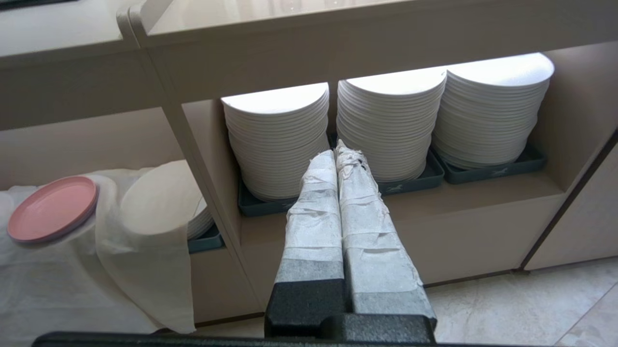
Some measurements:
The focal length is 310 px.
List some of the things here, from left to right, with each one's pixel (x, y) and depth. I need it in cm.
pink plate: [55, 210]; 73.9 cm
white cloth: [94, 277]; 70.6 cm
white plate: [166, 198]; 75.2 cm
dark green tray: [212, 239]; 70.4 cm
dark green tray: [249, 205]; 76.1 cm
white plate: [292, 99]; 63.3 cm
white plate: [321, 102]; 66.1 cm
white plate: [403, 84]; 64.1 cm
dark green tray: [432, 177]; 78.3 cm
white plate: [523, 70]; 67.3 cm
dark green tray: [531, 159]; 78.5 cm

